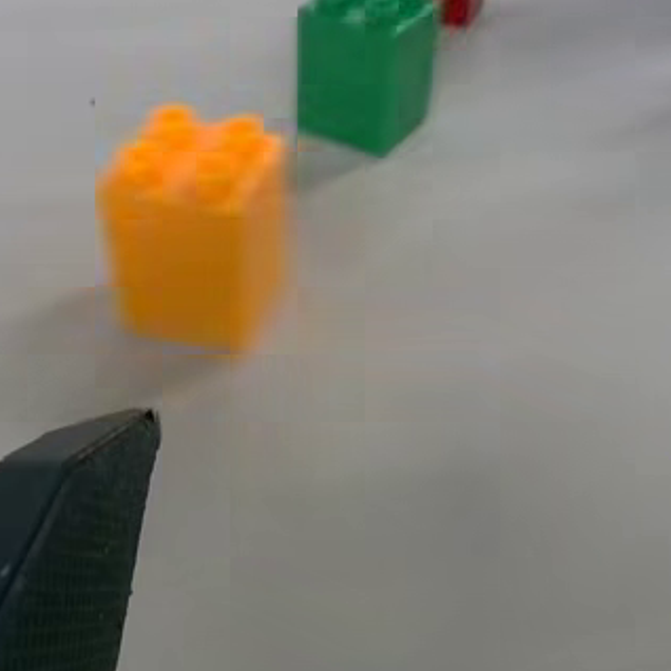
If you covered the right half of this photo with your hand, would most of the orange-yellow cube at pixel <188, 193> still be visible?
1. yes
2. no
1.
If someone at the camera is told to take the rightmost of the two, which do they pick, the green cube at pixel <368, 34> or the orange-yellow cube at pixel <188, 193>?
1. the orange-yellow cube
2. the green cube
2.
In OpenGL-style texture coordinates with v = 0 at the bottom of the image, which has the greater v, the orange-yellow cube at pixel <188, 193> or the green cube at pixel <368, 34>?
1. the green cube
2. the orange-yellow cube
1.
